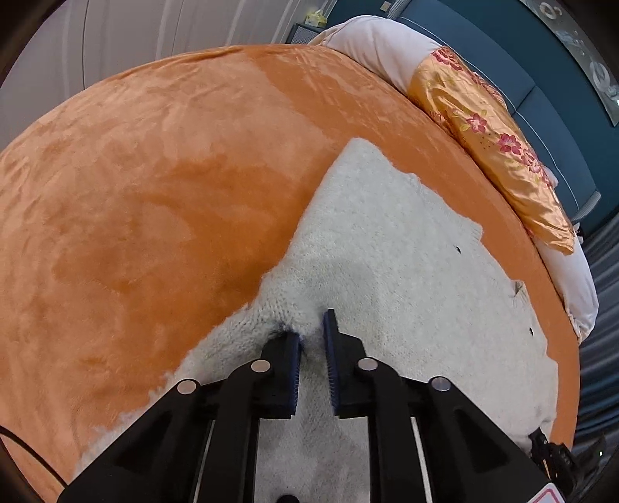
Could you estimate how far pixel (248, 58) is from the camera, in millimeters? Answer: ~271 millimeters.
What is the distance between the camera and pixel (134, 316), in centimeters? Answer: ~9.1 centimeters.
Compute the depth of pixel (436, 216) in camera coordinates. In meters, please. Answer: ~0.222 meters.
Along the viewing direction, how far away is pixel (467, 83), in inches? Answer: ~16.7 inches.
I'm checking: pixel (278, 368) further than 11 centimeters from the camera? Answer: Nope.
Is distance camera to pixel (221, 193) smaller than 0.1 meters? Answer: Nope.
